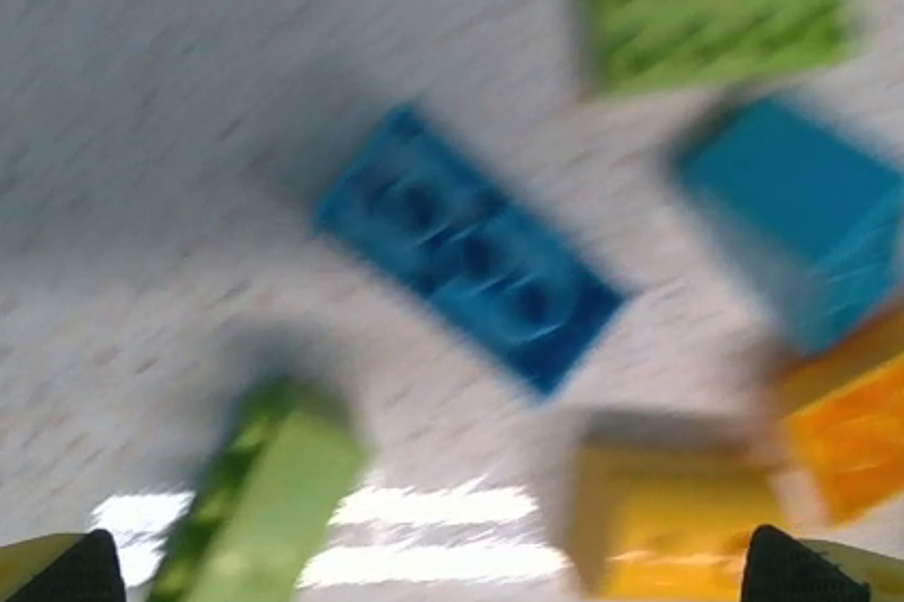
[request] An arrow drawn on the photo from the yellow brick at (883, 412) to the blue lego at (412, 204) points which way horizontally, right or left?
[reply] Left
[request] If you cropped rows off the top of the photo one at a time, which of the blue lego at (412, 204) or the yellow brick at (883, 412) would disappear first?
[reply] The blue lego
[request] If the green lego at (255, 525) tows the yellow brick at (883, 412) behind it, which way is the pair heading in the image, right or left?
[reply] Left
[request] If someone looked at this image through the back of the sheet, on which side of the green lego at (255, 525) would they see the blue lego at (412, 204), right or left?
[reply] Left
